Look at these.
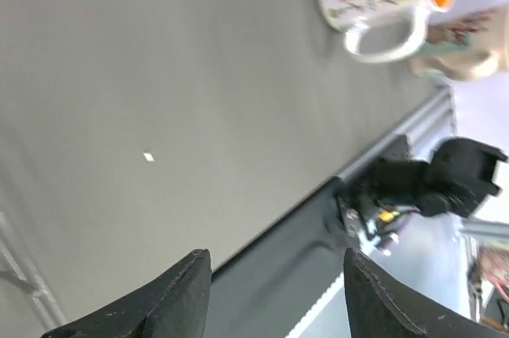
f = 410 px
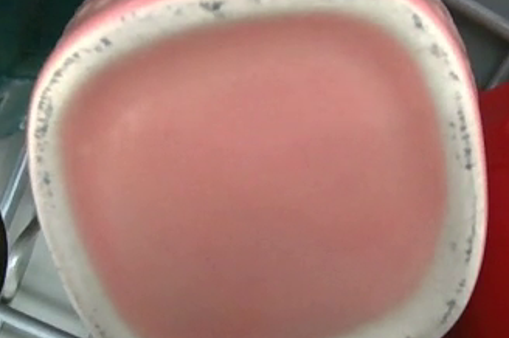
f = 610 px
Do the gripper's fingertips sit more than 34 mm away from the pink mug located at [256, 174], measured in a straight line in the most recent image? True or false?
true
